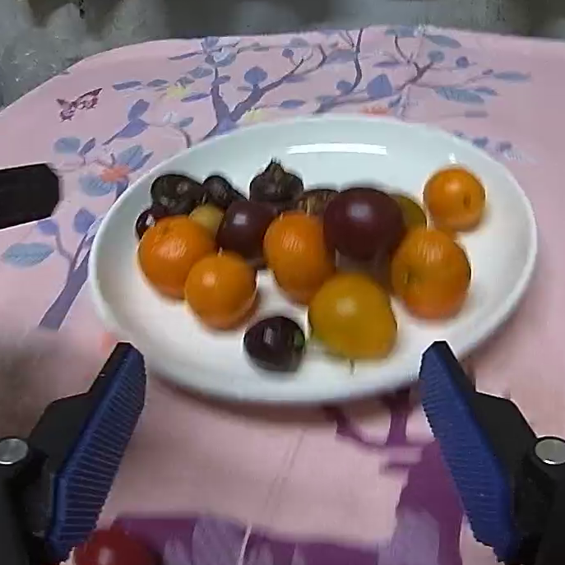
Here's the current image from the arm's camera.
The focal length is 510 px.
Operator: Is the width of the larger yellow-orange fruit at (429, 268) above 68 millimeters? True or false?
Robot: False.
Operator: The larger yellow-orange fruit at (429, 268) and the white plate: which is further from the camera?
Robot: the white plate
